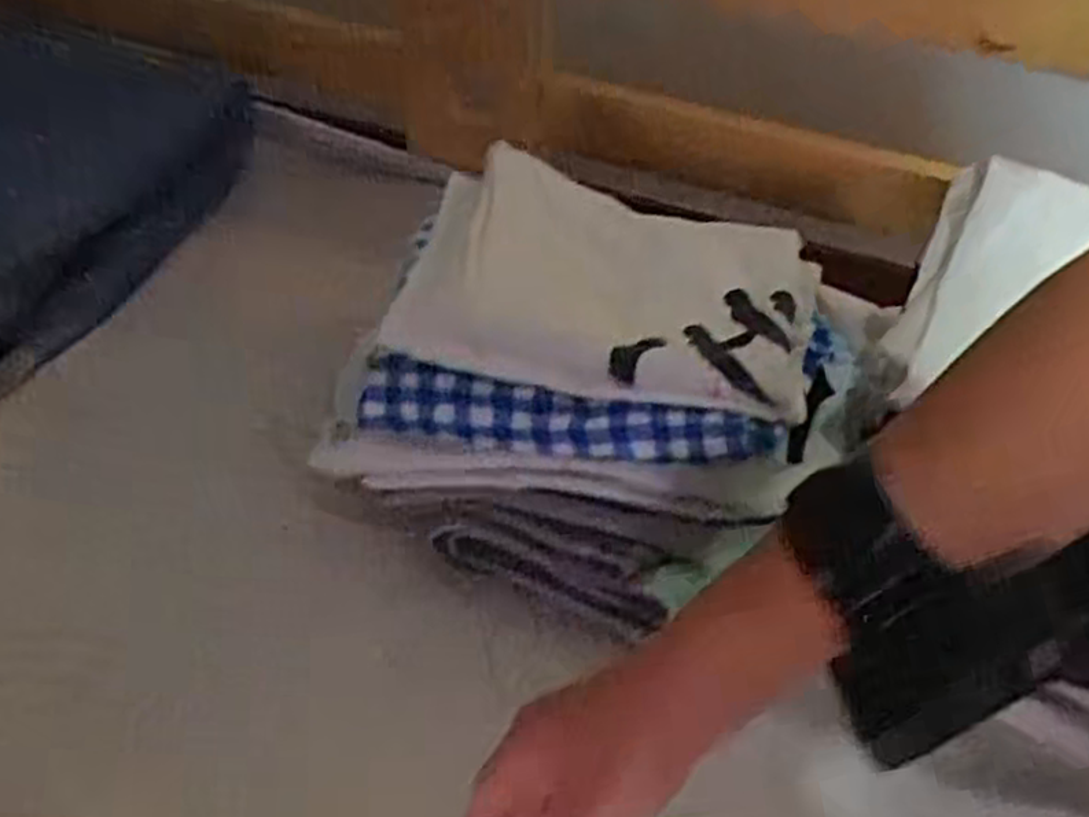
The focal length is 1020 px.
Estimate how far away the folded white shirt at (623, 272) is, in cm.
57.2
